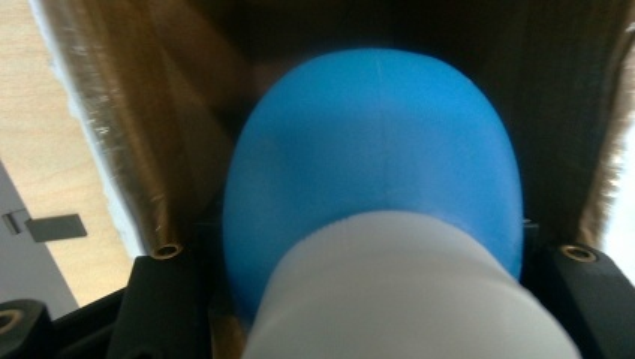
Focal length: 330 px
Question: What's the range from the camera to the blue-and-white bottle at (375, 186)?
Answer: ~7.4 cm

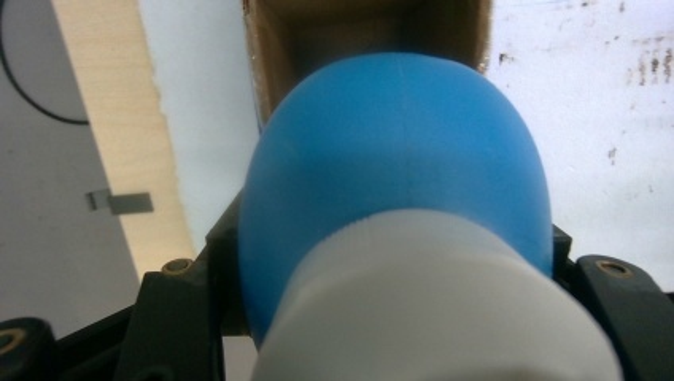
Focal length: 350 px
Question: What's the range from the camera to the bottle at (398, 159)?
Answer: ~7.7 cm

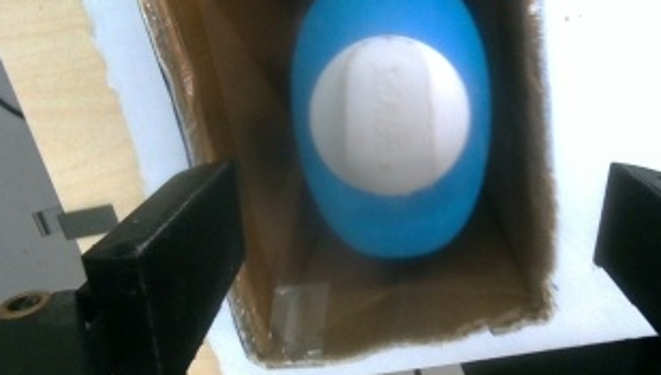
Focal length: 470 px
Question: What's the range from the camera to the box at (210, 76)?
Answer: ~14.8 cm

